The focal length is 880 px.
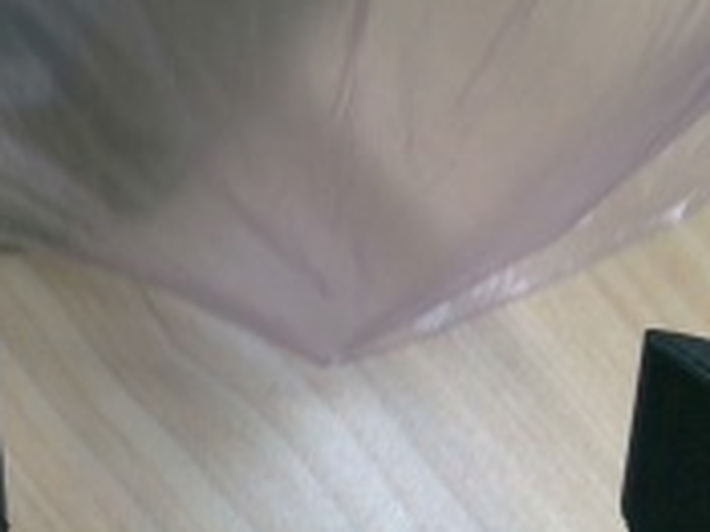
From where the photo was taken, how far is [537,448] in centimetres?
22.0

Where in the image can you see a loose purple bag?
(355, 95)

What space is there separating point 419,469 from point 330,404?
0.026m

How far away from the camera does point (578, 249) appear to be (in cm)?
24.9

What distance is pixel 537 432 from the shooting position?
22.2cm

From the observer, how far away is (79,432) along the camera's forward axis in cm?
17.5

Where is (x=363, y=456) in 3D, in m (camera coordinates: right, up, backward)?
(0.001, -0.043, -0.200)

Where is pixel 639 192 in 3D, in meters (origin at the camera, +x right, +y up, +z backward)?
(0.080, 0.020, -0.266)

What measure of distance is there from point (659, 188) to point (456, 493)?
11.7 centimetres

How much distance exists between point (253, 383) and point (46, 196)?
0.061 m

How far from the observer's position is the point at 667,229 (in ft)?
0.874

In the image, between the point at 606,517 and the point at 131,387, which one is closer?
the point at 131,387

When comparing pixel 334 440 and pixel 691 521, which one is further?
pixel 334 440

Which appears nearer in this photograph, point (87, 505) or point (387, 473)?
point (87, 505)

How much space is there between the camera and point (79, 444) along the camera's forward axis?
174mm

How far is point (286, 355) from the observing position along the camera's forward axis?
20.1 centimetres

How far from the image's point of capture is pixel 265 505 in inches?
7.32
